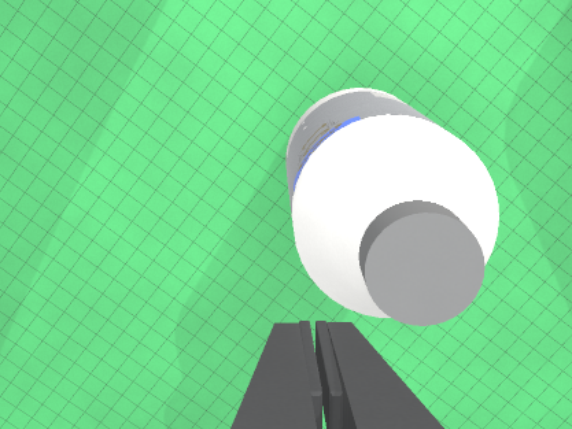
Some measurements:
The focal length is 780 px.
how much deeper in the frame is the spot at (141, 187) than the bottle @ (388, 209) Answer: 5.3 in
how much deeper in the frame is the spot at (137, 380) than the spot at (442, 289) Answer: 6.5 in
how far the bottle @ (388, 209) from the spot at (141, 187) Answer: 6.4 in
